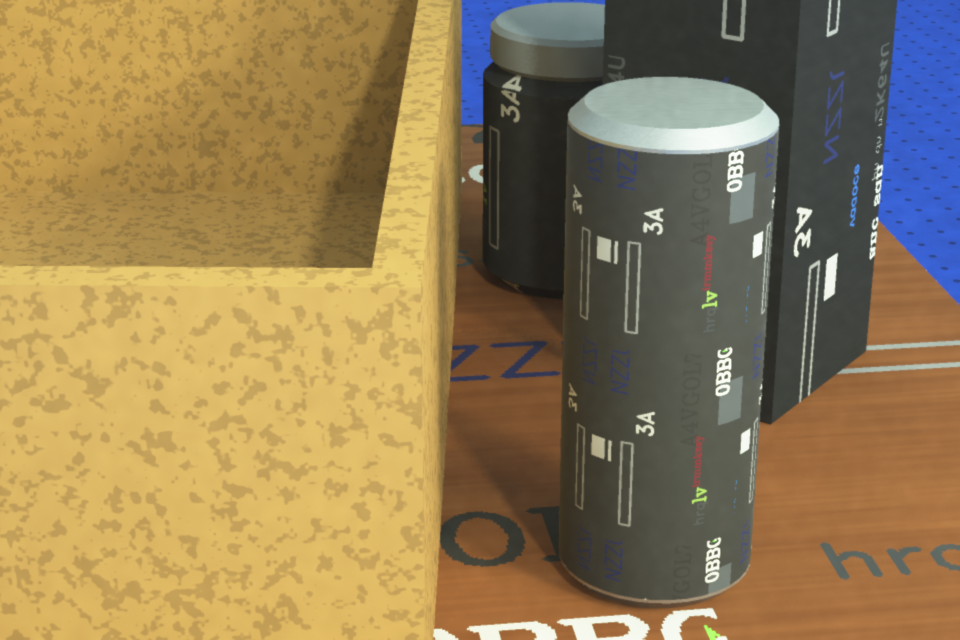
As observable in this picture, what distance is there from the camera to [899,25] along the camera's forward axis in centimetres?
407.4

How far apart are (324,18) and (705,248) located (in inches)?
13.71

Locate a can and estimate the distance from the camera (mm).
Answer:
[664, 336], 480 mm

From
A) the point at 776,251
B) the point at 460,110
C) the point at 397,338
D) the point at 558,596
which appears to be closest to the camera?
the point at 397,338

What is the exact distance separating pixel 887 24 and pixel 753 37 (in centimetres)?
6.6

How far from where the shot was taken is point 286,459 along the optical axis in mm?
424

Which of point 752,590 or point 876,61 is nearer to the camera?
point 752,590

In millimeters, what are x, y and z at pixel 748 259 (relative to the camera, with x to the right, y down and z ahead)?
(67, -15, 480)

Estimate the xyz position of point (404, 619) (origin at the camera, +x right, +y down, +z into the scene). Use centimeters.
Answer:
(-1.7, 6.8, 44.0)

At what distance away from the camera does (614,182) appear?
470mm

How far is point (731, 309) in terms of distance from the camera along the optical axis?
0.482 meters

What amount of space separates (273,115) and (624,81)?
0.323m

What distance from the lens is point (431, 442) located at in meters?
0.478

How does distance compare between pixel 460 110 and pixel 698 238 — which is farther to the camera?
pixel 460 110

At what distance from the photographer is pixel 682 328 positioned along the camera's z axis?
48.0 centimetres

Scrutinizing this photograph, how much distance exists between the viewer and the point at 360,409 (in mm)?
419

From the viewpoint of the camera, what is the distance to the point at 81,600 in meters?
0.439

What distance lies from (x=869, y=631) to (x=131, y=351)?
213 millimetres
